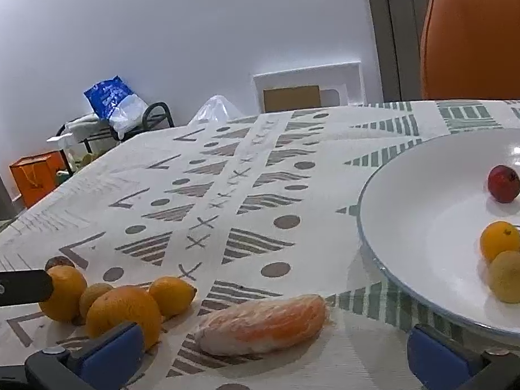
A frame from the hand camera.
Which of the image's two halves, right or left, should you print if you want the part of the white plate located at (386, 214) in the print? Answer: Right.
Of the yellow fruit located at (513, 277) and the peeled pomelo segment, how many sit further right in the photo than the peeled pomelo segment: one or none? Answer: One.
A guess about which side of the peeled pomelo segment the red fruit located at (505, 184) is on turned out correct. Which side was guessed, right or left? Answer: Right.
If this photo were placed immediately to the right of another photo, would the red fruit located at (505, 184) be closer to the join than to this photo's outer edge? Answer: No.
